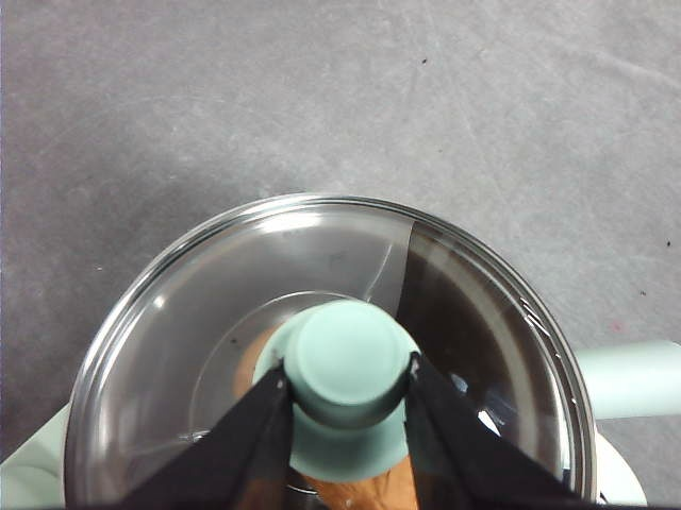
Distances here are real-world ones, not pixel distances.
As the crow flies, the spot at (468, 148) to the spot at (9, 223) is 32.8 cm.
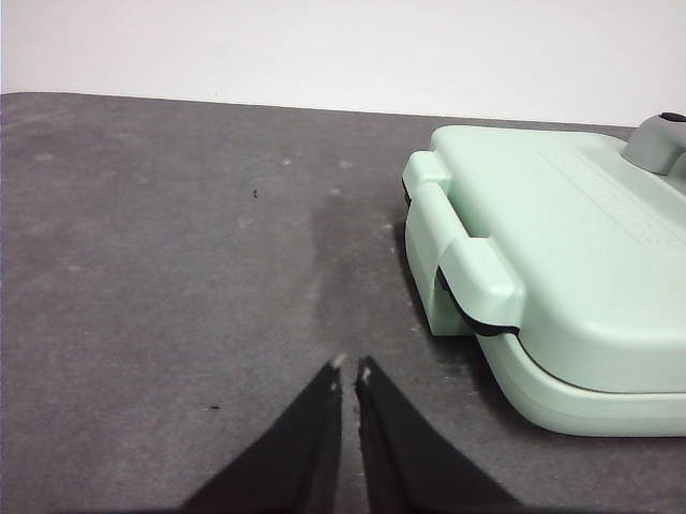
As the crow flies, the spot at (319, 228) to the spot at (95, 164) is 24.0 cm.
